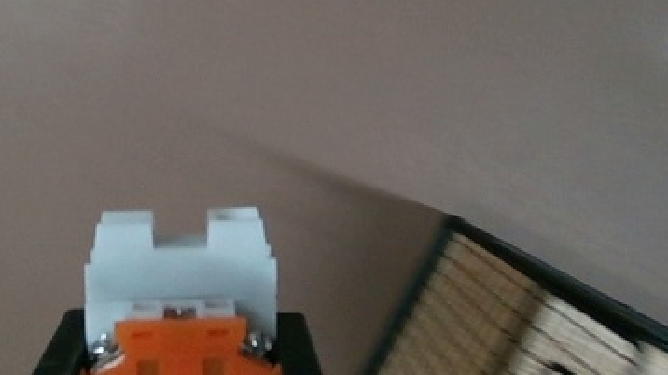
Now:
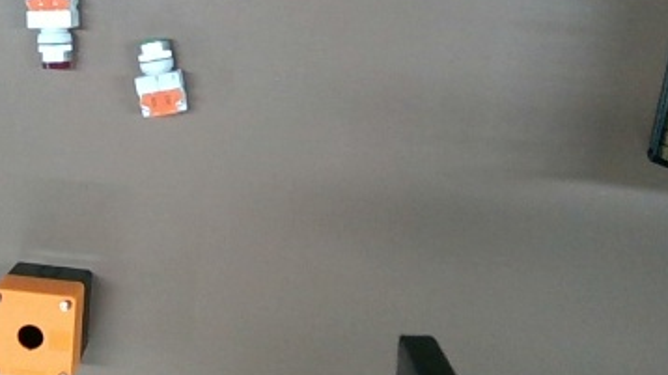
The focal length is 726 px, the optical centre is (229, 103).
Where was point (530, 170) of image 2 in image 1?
hidden
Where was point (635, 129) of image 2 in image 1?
[344, 362]
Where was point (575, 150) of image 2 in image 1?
hidden
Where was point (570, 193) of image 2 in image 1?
out of view
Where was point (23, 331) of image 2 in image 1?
out of view
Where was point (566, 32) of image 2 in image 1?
[303, 230]
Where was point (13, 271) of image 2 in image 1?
out of view
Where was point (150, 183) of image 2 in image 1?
out of view
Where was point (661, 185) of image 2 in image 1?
out of view
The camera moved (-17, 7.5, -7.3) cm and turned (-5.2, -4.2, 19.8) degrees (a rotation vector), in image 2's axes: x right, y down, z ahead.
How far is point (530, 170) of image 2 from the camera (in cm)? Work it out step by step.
In image 1: hidden, so can't triangulate
Estimated depth ≈ 62.3 cm
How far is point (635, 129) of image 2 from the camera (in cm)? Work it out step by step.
In image 1: (344, 362)
Lens distortion: small
With the camera's turn undone = (344, 362) rotated by (5.2, 4.2, -19.8) degrees = (465, 233)
Disparity in x = 465 − 635 = -170 px
Pixels from centre = 465 − 229 = 236 px
Depth = (focal length × move right − pixels from centre × move ahead) ÷ disparity = (726 × (-17) − 236 × (-7.3)) ÷ (-170) = (-12342 − (-1722.8)) ÷ (-170) = -10619.2 ÷ (-170) = 62.5 cm
